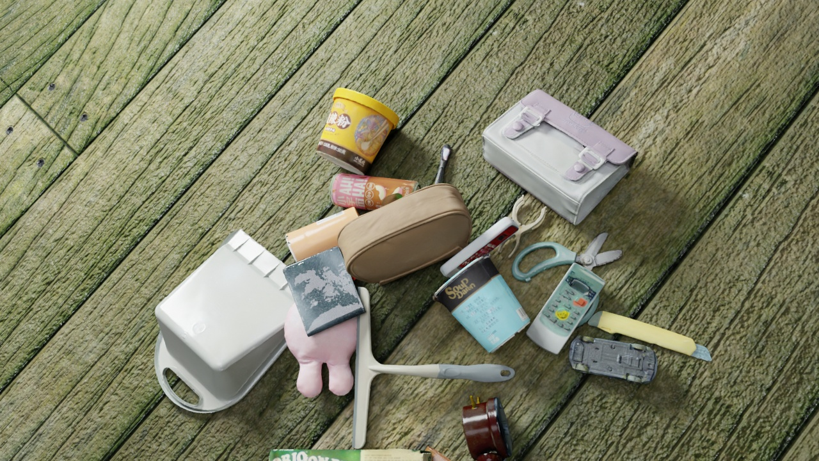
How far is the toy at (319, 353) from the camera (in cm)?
92.5
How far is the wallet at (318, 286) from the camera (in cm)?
91.3
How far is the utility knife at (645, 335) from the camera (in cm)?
85.4
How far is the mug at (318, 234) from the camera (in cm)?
97.3
